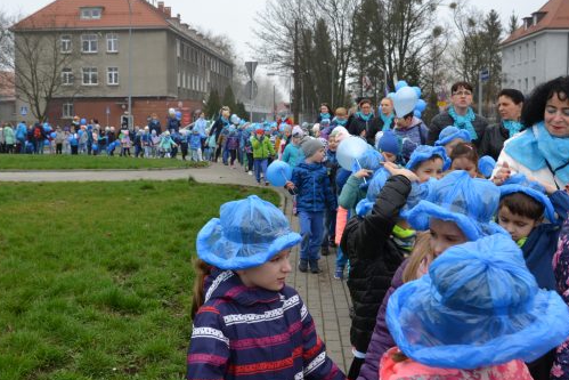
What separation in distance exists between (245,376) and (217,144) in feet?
80.0

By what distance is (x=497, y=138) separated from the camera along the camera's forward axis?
675cm

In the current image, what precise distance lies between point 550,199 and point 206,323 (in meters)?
2.09

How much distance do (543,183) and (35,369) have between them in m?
3.69

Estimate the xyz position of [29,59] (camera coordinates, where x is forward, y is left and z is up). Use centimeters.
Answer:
(5881, 2273, 1157)

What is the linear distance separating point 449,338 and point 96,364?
12.3ft

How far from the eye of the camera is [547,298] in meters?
1.87

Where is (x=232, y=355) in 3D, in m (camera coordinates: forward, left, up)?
(2.59, 0.20, -0.64)

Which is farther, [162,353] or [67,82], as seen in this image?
[67,82]

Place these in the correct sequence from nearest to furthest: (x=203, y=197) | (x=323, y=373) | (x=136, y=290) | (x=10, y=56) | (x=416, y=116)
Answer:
1. (x=323, y=373)
2. (x=136, y=290)
3. (x=416, y=116)
4. (x=203, y=197)
5. (x=10, y=56)

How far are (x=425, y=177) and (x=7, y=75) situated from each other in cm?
6712

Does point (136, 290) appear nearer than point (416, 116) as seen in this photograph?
Yes

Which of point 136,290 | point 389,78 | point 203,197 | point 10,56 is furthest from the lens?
point 10,56

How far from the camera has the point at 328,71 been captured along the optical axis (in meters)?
48.8

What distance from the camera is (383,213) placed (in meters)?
3.48

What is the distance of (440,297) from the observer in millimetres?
1841

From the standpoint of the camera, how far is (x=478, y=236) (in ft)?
8.80

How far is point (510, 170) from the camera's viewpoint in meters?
3.76

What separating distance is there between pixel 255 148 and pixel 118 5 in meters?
51.9

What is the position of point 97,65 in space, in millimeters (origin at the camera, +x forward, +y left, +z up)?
(64832, 18308, 12167)

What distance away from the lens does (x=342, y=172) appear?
808 cm

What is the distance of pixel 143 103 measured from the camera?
6273 centimetres
